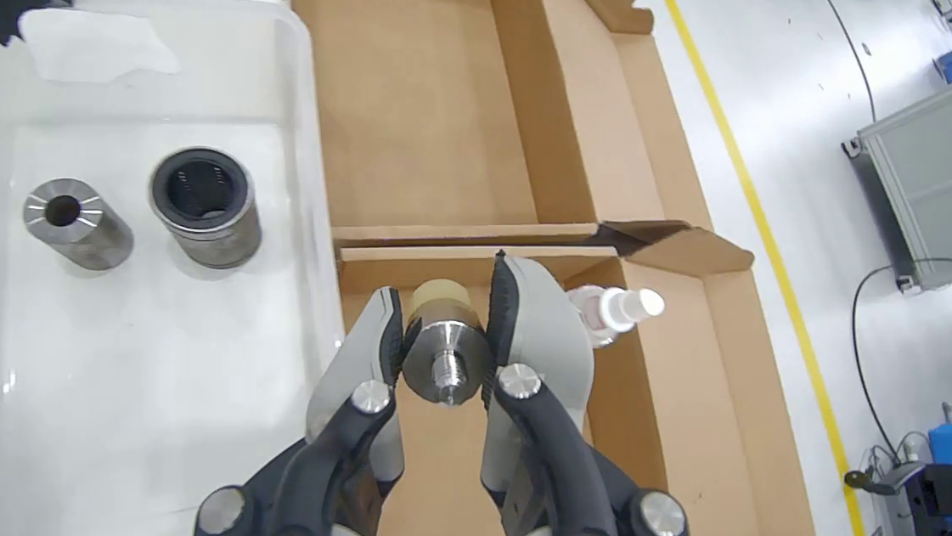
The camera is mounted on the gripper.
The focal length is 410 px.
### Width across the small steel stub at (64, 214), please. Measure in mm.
38 mm

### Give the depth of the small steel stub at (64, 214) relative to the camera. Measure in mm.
213 mm

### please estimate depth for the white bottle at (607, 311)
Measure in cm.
23.5 cm

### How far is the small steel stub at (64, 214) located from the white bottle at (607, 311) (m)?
0.310 m

